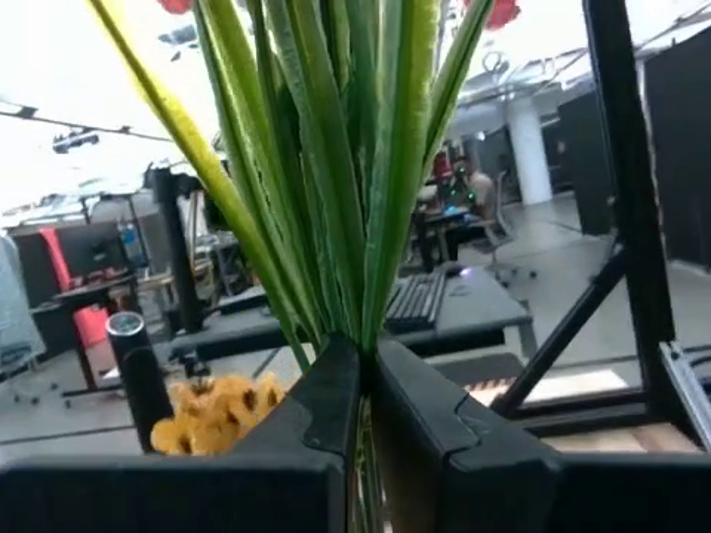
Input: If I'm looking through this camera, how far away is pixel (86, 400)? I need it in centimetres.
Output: 407.0
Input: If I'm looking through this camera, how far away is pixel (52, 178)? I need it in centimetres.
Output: 485.3
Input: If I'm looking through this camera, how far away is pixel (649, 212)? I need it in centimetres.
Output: 60.1
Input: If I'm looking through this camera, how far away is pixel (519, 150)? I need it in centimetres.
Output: 486.3
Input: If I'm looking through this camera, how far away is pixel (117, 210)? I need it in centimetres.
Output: 495.9
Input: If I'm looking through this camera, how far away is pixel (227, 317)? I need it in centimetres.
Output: 121.8
